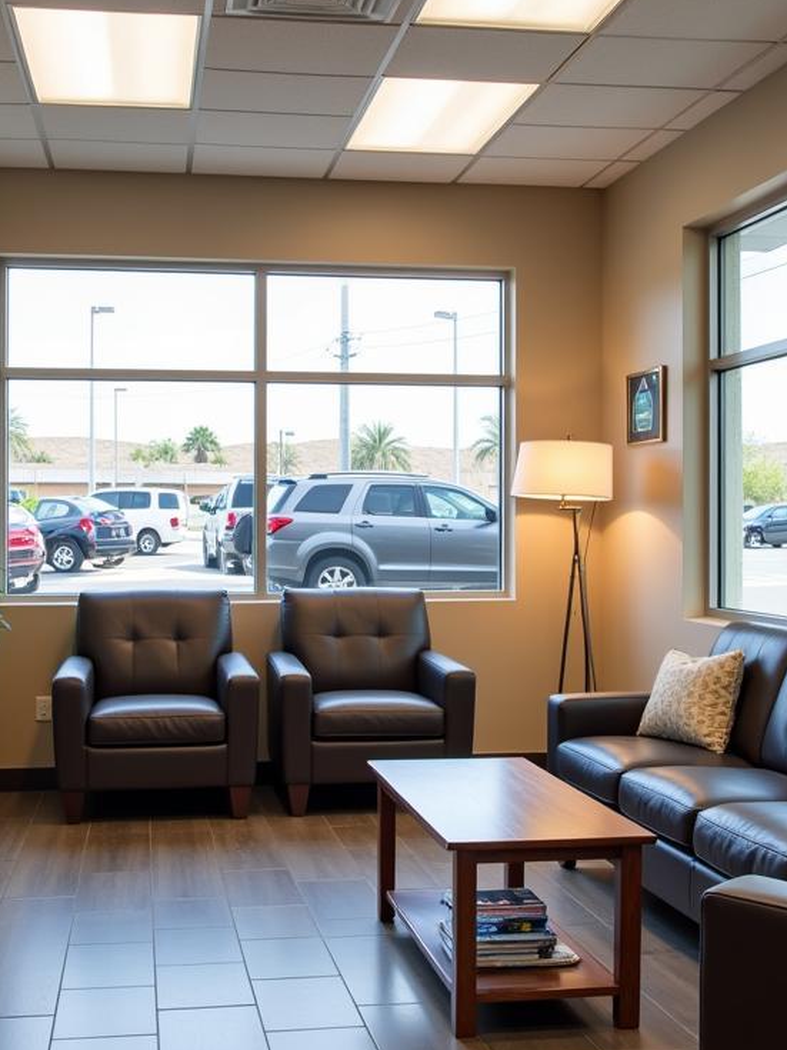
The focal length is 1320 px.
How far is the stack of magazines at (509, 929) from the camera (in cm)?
319.7
